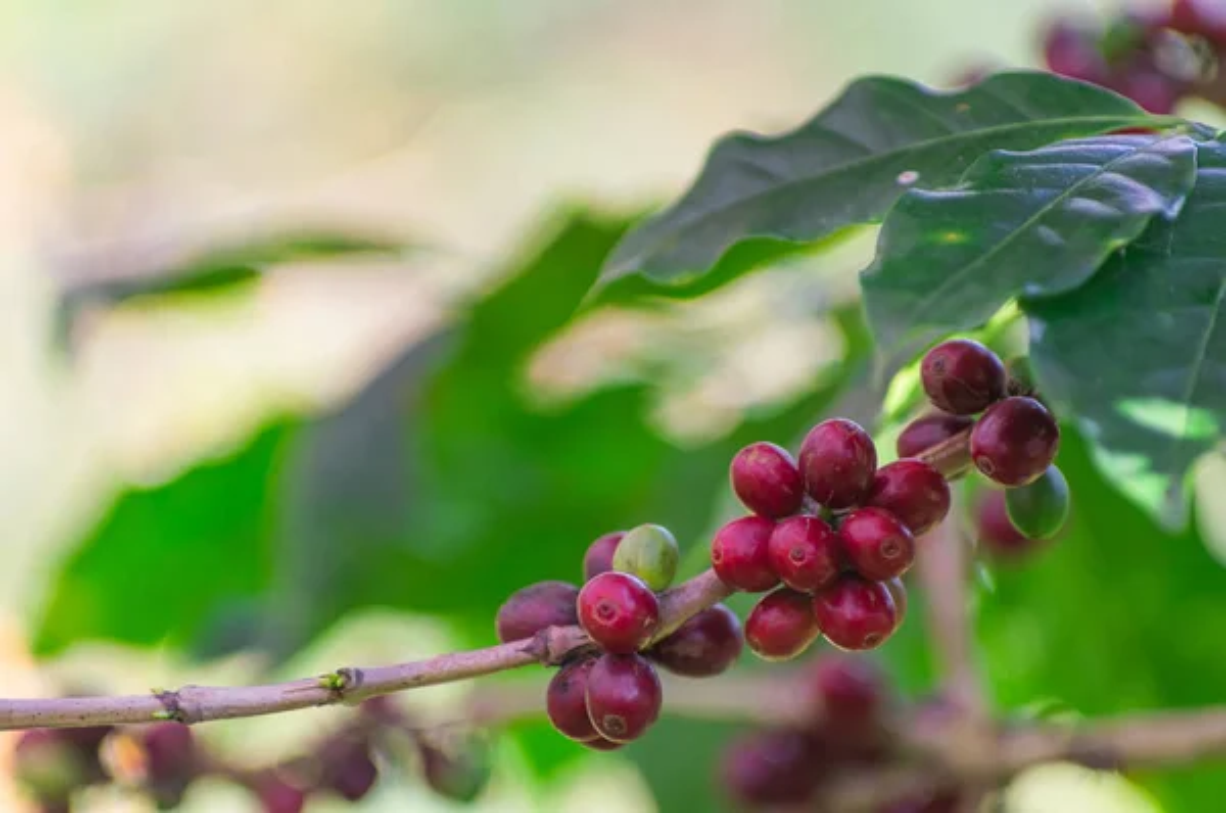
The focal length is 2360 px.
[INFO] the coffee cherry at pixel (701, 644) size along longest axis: 1.5 cm.
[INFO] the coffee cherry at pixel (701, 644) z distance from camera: 38.8 cm.
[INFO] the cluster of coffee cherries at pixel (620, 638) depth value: 36.9 cm.
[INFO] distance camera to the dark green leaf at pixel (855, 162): 42.6 cm.
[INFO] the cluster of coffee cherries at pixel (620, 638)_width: 3.6 cm.
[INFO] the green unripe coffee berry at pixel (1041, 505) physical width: 1.1 cm.
